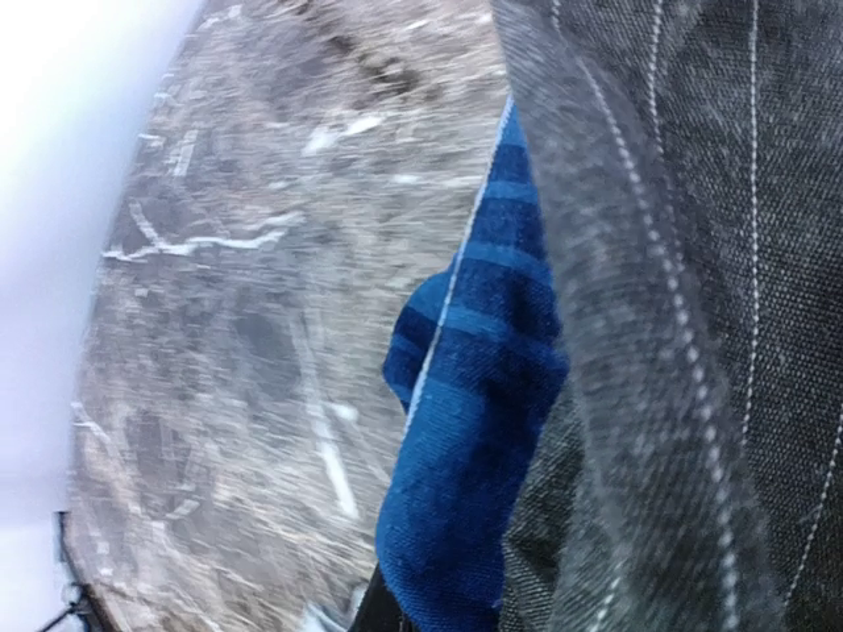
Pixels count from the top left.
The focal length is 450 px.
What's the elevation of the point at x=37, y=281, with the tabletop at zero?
57 millimetres
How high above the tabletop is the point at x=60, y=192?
56 millimetres
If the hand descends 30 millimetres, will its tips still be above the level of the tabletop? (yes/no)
yes
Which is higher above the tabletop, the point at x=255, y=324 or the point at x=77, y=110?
the point at x=77, y=110
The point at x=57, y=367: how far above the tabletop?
20 millimetres
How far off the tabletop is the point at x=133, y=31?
47 millimetres
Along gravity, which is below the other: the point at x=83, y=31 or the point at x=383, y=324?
the point at x=383, y=324
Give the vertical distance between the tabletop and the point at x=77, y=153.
52 millimetres
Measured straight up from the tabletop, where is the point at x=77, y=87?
77 millimetres
